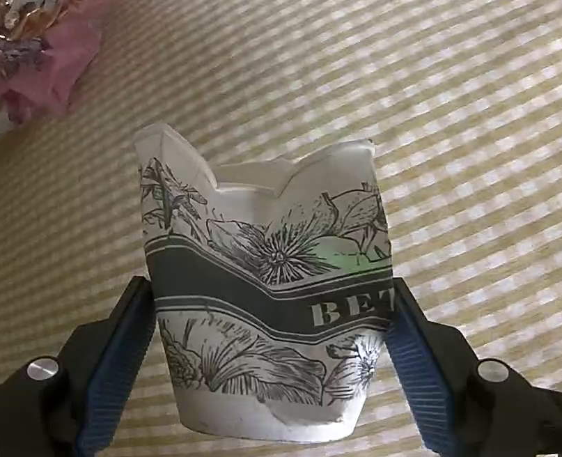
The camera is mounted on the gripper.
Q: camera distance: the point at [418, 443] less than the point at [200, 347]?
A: Nope.
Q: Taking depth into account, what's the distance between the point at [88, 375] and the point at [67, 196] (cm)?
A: 21.2 centimeters.
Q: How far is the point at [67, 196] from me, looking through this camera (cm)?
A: 25.4 centimeters.
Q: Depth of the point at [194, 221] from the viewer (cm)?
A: 10.3 centimeters.
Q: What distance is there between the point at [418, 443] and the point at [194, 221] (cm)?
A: 11.7 centimeters.
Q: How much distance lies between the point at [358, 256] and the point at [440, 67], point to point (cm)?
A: 11.7 centimeters.
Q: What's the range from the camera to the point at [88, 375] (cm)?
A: 7.4 centimeters.
